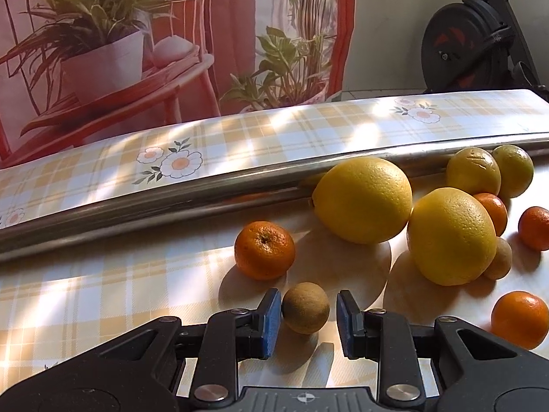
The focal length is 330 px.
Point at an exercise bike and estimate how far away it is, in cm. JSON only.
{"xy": [487, 38], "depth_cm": 84.2}
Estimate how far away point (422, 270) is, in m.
0.18
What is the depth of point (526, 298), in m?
0.15
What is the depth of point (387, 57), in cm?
127.2
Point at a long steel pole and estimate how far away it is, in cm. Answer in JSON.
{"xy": [225, 190], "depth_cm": 21.0}
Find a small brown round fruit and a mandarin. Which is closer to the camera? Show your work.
Small brown round fruit: pixel (305, 308), depth ≈ 14.5 cm
Mandarin: pixel (264, 250), depth ≈ 17.7 cm
Comparison: 14.5 < 17.7
Closer: small brown round fruit
